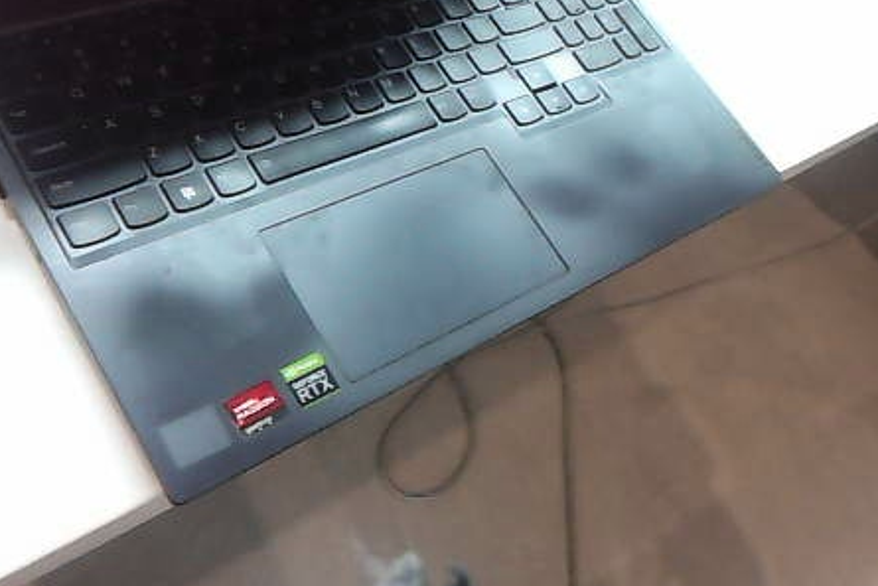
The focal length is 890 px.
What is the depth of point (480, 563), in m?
1.10
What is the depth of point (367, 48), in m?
0.45
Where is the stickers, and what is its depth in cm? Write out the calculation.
Pixel: (249, 409)
Endpoints: (231, 420), (280, 395)
Apparent size = √((280 - 231)² + (420 - 395)²) = 55 px
Actual size ≈ 1.9 cm
Depth = focal length × actual size / apparent size = 890 × 1.9 / 55 = 30.7 cm
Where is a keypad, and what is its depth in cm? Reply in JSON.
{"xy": [294, 60], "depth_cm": 42.4}
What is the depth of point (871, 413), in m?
1.45
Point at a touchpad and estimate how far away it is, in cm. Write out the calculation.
Pixel: (411, 257)
Endpoints: (380, 187), (453, 331)
Apparent size = √((453 - 380)² + (331 - 187)²) = 161 px
Actual size ≈ 7.5 cm
Depth = focal length × actual size / apparent size = 890 × 7.5 / 161 = 41.5 cm
